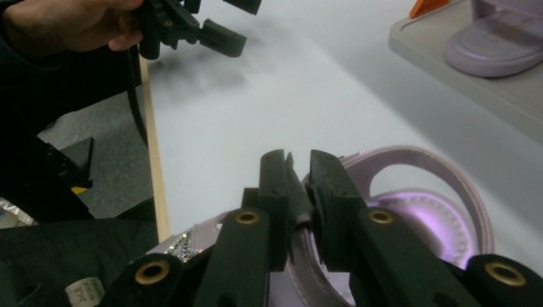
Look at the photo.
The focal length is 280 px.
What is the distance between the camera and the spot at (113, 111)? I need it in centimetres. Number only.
152.3
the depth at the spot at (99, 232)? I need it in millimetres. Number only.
342
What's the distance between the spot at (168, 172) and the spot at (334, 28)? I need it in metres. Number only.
0.228
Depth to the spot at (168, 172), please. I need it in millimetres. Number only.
225
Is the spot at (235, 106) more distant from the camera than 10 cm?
yes
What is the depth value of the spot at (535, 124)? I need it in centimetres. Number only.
16.3
